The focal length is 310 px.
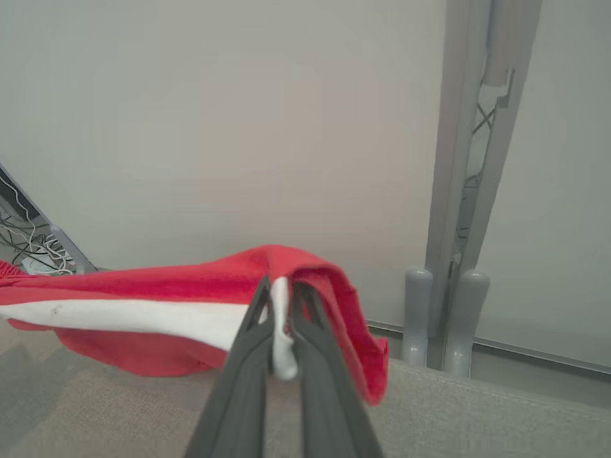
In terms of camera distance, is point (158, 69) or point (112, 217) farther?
point (112, 217)

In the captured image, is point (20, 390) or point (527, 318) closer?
point (20, 390)

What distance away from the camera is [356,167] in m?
0.399

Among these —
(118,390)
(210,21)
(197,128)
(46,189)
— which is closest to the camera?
(118,390)

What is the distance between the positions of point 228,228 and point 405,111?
1.183ft

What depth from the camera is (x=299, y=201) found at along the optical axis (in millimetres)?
466

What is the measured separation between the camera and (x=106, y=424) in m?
0.246

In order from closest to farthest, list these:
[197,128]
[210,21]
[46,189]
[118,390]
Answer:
1. [118,390]
2. [210,21]
3. [197,128]
4. [46,189]

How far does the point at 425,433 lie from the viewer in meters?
0.240

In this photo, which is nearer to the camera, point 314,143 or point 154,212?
point 314,143

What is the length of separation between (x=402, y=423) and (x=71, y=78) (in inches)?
24.70

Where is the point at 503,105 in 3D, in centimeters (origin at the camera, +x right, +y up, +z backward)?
(18.9, 11.8, -30.9)

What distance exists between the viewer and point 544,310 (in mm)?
448

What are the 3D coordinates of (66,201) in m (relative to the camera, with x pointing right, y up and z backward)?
(-0.592, 0.069, -0.724)

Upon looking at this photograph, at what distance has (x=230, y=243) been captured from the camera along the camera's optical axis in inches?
23.44

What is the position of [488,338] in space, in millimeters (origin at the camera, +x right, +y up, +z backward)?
(296, -178, -528)

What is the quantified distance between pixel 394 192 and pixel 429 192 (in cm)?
4.0

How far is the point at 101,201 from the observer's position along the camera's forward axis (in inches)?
26.26

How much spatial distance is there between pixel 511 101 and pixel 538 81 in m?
0.025

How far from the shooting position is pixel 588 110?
0.935ft

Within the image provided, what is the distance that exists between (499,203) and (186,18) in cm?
41.6

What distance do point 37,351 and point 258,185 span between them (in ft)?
1.104

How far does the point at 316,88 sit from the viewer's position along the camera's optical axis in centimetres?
35.1
